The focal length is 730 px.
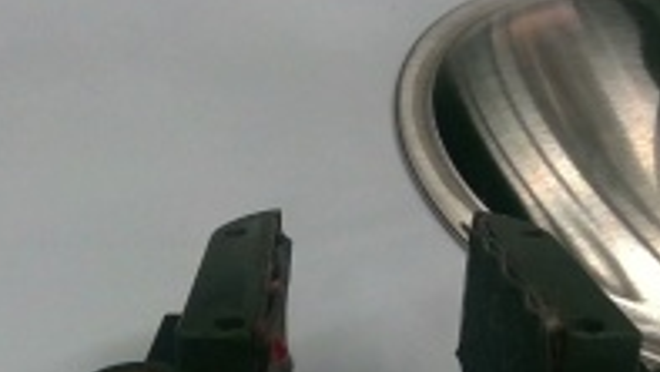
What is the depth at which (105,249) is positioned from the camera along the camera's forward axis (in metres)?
0.148

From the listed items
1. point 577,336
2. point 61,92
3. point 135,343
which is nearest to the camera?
point 577,336

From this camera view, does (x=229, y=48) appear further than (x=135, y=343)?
Yes

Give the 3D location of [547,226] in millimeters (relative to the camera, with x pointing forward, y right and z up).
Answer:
(158, 47, -9)

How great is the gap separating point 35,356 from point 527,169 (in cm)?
11.3

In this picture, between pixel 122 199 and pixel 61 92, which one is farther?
pixel 61 92

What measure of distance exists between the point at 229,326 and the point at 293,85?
12.3 centimetres

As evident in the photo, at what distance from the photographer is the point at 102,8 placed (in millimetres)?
211

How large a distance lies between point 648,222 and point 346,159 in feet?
0.224

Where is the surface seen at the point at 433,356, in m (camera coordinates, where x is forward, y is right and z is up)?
(0.136, 0.020, -0.032)

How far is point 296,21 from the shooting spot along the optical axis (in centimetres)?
21.4

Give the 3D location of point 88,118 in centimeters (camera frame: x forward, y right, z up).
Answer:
(17.6, -5.8, 1.6)

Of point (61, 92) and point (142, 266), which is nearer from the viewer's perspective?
point (142, 266)

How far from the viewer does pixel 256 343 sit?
7.3cm

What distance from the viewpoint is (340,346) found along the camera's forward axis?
136mm

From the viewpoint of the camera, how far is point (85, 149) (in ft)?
0.553

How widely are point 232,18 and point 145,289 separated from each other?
0.099 m

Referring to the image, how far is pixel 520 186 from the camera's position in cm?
16.6

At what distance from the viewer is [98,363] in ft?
0.423

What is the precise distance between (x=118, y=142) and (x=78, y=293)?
4.4 cm

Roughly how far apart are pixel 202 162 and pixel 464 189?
0.060 m

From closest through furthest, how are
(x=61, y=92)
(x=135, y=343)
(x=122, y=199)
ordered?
(x=135, y=343) → (x=122, y=199) → (x=61, y=92)

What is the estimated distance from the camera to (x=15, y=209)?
154mm
